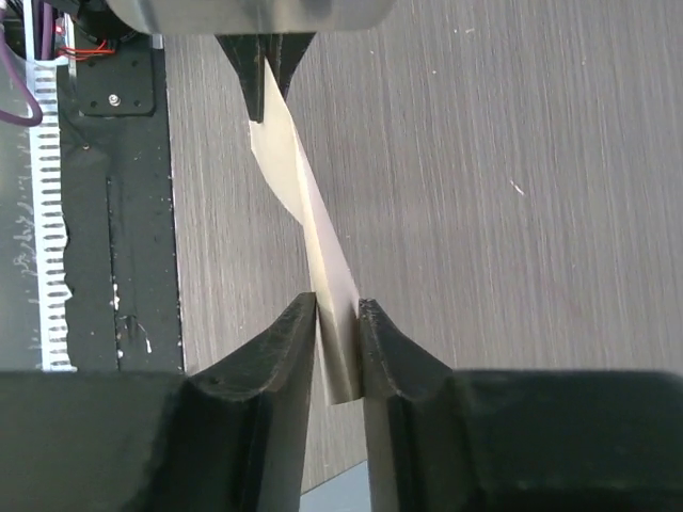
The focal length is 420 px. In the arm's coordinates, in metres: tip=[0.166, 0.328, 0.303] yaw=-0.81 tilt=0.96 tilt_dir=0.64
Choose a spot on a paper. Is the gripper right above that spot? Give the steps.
Paper: pixel (331, 292)
Going straight down, the gripper lands at: (335, 306)
Gap right in the image: about -0.003 m
Gap up in the image: about 0.004 m
Image right, in the arm's axes = (cos(yaw), sin(yaw)) = (cos(-0.81), sin(-0.81)) = (0.689, -0.724)
Image up, in the arm's axes = (-sin(yaw), cos(yaw)) = (0.724, 0.689)
Move = gap right * image right + gap up * image up = -0.003 * (0.689, -0.724) + 0.004 * (0.724, 0.689) = (0.001, 0.005) m
New position = tip + move = (0.166, 0.328) + (0.001, 0.005) = (0.167, 0.333) m
Distance to move = sqrt(0.001^2 + 0.005^2) = 0.005 m
Lined up (within 0.02 m)? 0.005 < 0.02, so yes
